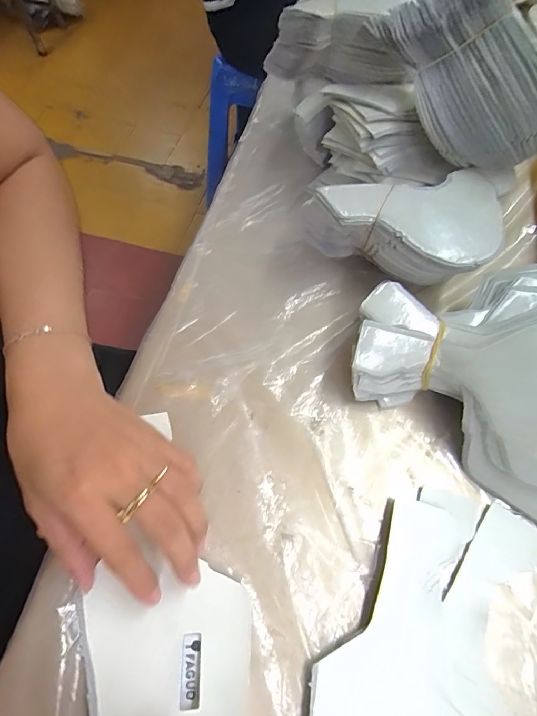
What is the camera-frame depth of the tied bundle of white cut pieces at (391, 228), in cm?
35.8
